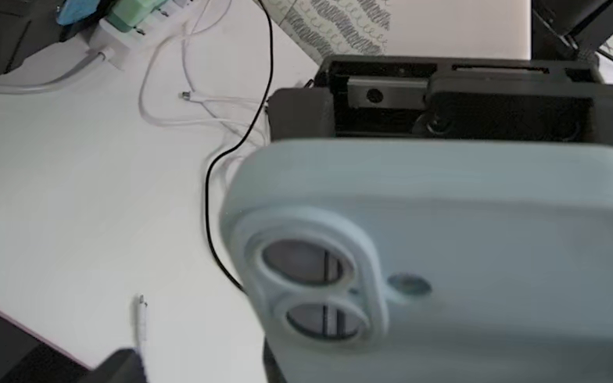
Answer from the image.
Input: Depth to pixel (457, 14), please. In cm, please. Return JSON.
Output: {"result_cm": 15.2}
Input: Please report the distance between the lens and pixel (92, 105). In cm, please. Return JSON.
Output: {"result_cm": 55.7}
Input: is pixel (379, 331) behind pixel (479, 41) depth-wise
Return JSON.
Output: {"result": false}
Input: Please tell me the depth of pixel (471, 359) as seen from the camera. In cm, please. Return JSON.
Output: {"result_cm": 10.4}
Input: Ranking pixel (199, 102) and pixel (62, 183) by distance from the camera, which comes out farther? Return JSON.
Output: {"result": "pixel (199, 102)"}
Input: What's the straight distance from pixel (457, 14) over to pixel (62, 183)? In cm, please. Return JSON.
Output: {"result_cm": 43.0}
